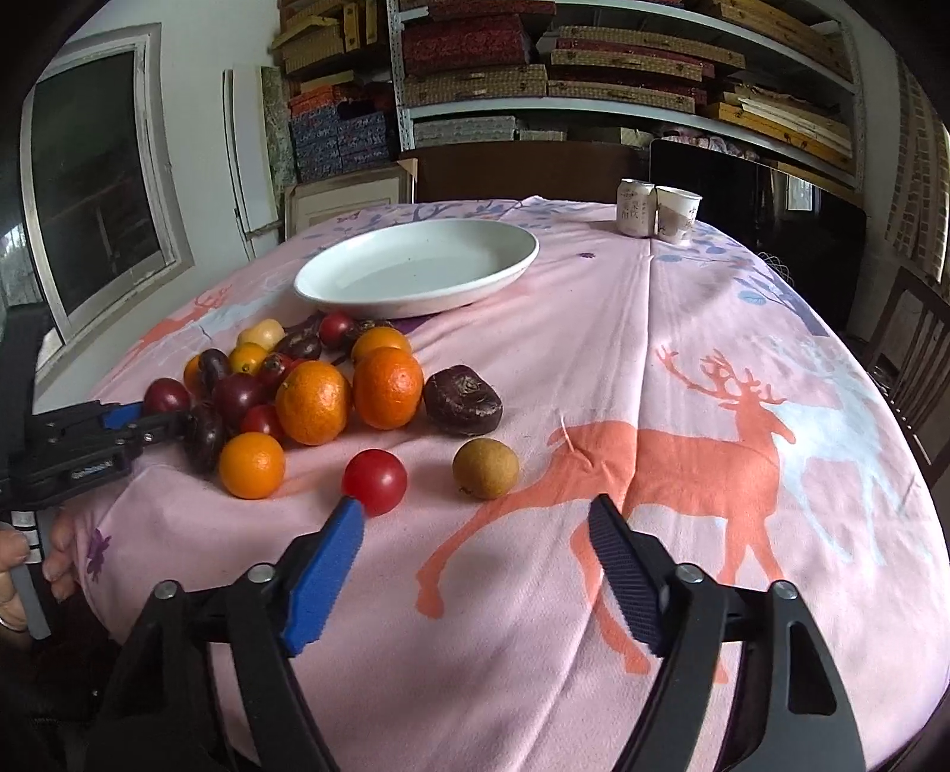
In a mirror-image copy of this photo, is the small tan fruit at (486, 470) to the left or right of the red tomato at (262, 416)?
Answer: Left.
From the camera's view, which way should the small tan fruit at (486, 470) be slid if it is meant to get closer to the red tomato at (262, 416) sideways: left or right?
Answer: Left.
